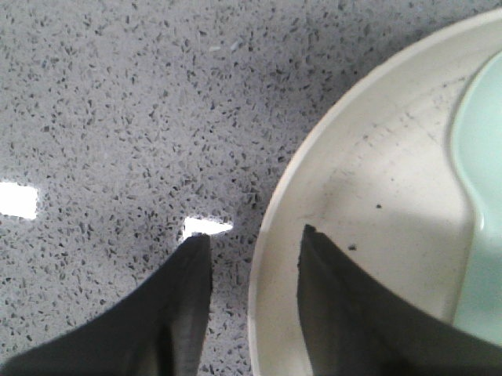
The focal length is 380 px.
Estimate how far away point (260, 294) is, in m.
0.13
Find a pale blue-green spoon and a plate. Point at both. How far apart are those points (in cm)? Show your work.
Pale blue-green spoon: at (476, 132), depth ~ 13.1 cm
Plate: at (370, 178), depth ~ 14.3 cm
Offset in the image plane ~ 3.6 cm
Depth offset = 14.3 - 13.1 = 1.2 cm
Total distance = sqrt(offset in the image plane**2 + depth offset**2) = sqrt(3.6**2 + 1.2**2) = 3.8 cm
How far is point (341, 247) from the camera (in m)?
0.15
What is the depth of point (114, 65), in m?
0.16
